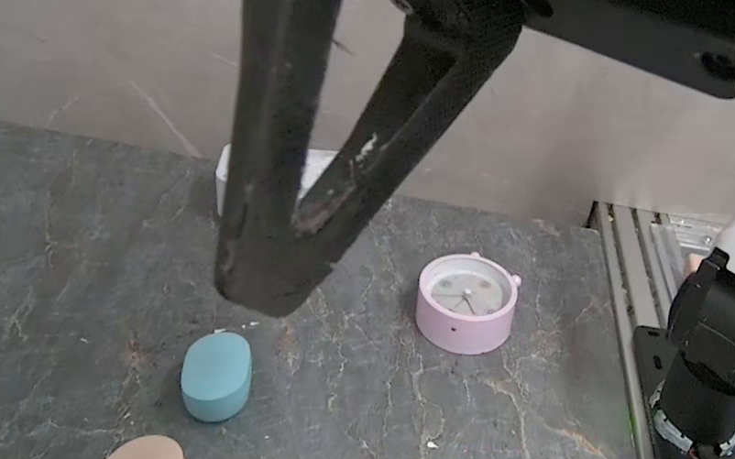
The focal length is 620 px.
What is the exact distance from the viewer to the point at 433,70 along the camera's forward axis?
120 millimetres

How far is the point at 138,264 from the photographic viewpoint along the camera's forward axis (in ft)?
1.899

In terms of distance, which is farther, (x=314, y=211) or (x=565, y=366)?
(x=565, y=366)

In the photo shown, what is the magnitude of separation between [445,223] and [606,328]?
20.5cm

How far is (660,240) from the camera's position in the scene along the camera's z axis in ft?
2.127

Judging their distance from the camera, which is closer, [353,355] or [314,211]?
[314,211]

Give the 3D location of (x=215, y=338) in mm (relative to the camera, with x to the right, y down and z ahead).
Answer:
(-98, 72, 472)

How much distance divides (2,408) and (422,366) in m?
0.265

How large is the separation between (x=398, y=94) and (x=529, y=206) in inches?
25.55

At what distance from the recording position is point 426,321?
0.510m

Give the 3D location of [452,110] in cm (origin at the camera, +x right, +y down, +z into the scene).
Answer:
(1.7, -2.2, 12.2)

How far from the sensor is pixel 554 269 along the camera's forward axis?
59.8 cm

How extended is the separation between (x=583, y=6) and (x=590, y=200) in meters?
0.652

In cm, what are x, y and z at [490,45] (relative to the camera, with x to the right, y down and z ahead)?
(2.5, -3.5, 12.3)

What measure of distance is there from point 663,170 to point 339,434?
0.485 m

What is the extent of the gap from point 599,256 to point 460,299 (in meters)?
0.194

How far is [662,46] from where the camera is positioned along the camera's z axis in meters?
0.103

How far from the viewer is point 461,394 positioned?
1.530 ft

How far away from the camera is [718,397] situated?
0.379 metres

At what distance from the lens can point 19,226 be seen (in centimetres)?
61.1
